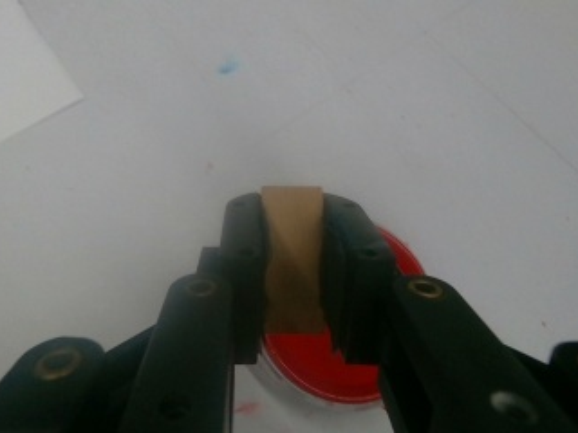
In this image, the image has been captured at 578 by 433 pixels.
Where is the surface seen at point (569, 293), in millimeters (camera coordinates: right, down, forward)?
(138, 38, 204)

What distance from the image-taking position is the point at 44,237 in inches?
6.38

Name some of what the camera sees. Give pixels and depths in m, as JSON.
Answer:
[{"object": "wooden stamp", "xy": [291, 258], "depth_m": 0.098}]

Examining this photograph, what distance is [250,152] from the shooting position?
195 mm

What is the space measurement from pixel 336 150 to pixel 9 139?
0.158 m

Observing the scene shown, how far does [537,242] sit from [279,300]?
6.75 inches

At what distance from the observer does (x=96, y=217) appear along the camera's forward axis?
0.169m

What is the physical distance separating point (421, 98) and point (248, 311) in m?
0.192

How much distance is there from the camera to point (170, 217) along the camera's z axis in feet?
0.578

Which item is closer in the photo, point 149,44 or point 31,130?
point 31,130

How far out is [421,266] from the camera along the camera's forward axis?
192 mm

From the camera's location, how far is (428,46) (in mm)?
243

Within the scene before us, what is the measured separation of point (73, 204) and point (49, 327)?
0.054 meters

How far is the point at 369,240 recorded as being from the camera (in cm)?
8.3

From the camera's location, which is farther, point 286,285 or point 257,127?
point 257,127

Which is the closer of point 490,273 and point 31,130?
point 31,130

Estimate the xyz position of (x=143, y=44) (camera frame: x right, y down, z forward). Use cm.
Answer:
(-7.8, -9.3, 20.5)

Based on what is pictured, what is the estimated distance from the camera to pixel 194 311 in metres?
0.066
